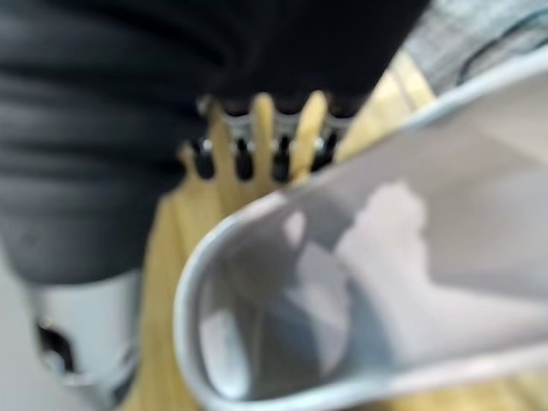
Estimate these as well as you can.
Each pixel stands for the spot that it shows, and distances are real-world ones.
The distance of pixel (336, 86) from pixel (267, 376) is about 11.8 centimeters.
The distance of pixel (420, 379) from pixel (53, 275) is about 12.3 centimeters.
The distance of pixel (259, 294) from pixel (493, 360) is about 9.2 centimeters.
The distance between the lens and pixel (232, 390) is 10.7 centimeters.
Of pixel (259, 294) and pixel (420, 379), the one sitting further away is pixel (259, 294).
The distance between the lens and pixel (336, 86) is 6.9 centimeters.
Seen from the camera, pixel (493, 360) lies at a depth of 8.6 centimeters.
